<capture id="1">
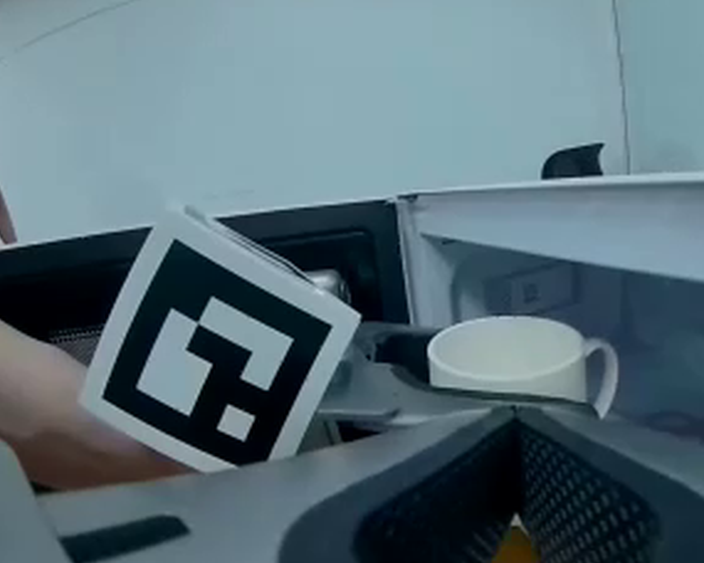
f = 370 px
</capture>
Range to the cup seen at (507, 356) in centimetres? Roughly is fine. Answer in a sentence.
The camera depth at the cup seen at (507, 356) is 20 centimetres.
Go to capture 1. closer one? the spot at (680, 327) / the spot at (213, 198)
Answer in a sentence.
Between the spot at (680, 327) and the spot at (213, 198), the one more in the foreground is the spot at (680, 327).
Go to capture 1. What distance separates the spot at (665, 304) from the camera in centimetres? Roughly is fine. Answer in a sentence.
The camera is separated from the spot at (665, 304) by 33 centimetres.
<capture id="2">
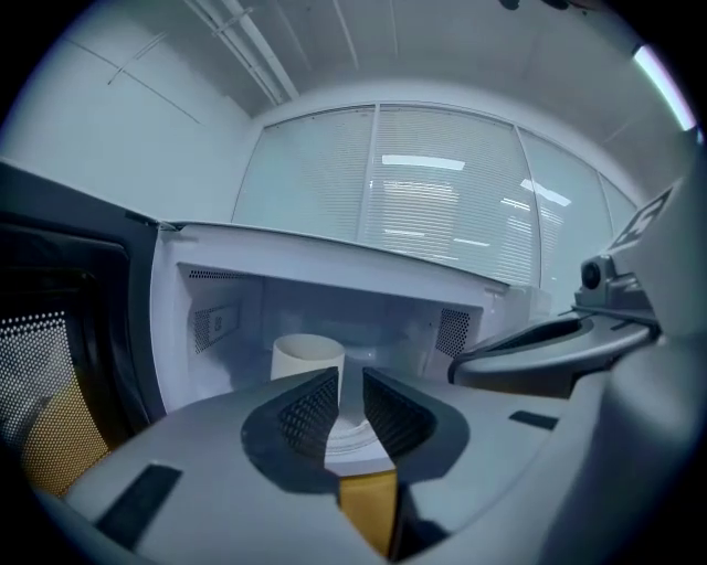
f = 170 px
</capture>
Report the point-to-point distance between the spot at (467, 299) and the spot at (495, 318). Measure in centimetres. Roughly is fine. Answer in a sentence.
A string stretched from the spot at (467, 299) to the spot at (495, 318) would measure 6 centimetres.
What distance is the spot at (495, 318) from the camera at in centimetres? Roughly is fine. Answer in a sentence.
The depth of the spot at (495, 318) is 15 centimetres.
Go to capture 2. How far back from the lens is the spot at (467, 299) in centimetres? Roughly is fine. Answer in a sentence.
The spot at (467, 299) sits 14 centimetres from the camera.
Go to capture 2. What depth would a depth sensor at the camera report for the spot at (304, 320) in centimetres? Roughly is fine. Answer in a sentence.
The spot at (304, 320) sits 39 centimetres from the camera.
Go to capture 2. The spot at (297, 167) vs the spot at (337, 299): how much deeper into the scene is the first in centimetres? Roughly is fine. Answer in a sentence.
Relative to the camera, the spot at (297, 167) is deeper than the spot at (337, 299) by 68 centimetres.
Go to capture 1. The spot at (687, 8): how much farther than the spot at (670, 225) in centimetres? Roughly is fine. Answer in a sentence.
Depth-wise, the spot at (687, 8) exceeds the spot at (670, 225) by 56 centimetres.
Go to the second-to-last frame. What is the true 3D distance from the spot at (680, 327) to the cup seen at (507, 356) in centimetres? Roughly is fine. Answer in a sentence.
The real-world distance between the spot at (680, 327) and the cup seen at (507, 356) is approximately 30 centimetres.
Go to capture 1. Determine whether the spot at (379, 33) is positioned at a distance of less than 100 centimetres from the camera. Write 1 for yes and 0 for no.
0
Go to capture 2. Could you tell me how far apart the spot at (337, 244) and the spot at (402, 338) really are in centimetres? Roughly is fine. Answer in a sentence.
The direct distance between the spot at (337, 244) and the spot at (402, 338) works out to 25 centimetres.
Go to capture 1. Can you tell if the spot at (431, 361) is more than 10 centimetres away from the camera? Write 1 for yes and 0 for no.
1
